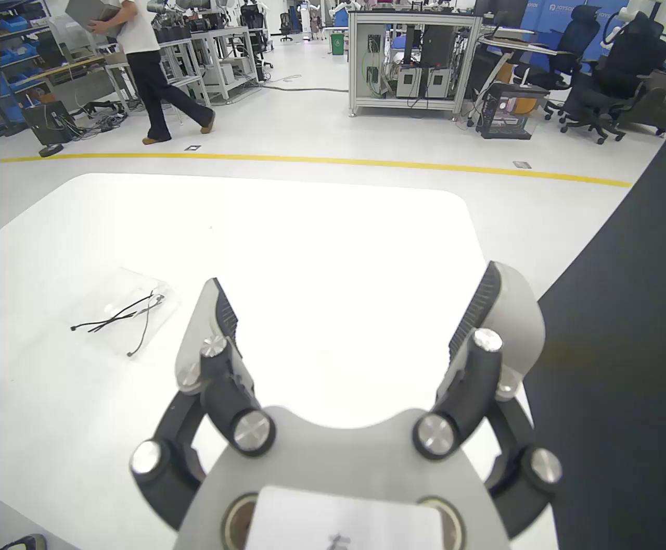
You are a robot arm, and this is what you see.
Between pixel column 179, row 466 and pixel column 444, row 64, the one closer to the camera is pixel column 179, row 466.
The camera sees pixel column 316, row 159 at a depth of 2.19m.
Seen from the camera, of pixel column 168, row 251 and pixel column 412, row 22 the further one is pixel column 412, row 22.
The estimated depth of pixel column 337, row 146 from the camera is 2.38m.
